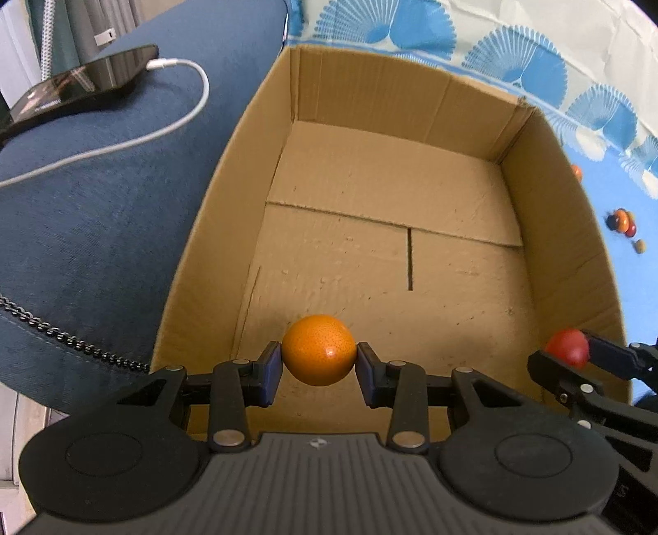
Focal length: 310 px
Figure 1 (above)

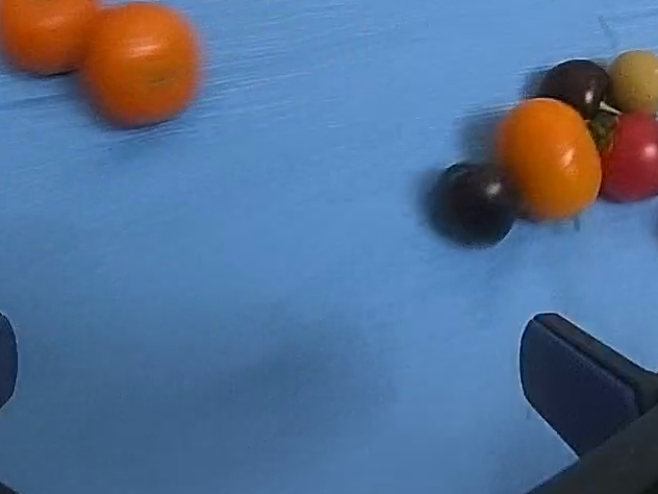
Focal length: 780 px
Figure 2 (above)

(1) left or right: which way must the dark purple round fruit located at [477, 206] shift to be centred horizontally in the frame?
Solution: left
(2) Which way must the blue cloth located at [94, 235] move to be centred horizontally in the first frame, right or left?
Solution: right
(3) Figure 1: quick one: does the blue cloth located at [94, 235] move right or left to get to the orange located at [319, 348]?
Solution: right
